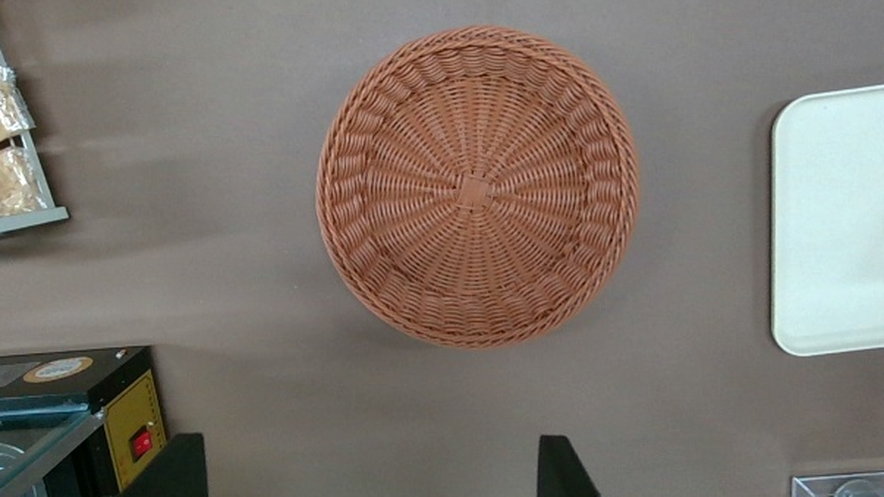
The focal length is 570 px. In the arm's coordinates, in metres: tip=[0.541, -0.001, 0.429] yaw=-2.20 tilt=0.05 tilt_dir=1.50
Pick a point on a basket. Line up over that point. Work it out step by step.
Basket: pixel (477, 185)
Where the gripper would land: (422, 232)
Gap right in the image ≈ 0.053 m
Gap up in the image ≈ 0.047 m
Image right, in the arm's axes = (cos(yaw), sin(yaw)) = (cos(-2.20), sin(-2.20)) = (-0.589, -0.808)
Image up, in the arm's axes = (-sin(yaw), cos(yaw)) = (0.808, -0.589)
Move = gap right × image right + gap up × image up = 0.053 × (-0.589, -0.808) + 0.047 × (0.808, -0.589) = (0.007, -0.071) m
Goal = tip + move = (0.541, -0.001) + (0.007, -0.071) = (0.548, -0.072) m
Distance to move = √(0.007² + (-0.071)²) = 0.071 m
Lined up already (within 0.02 m)? 0.071 ≥ 0.02, so no
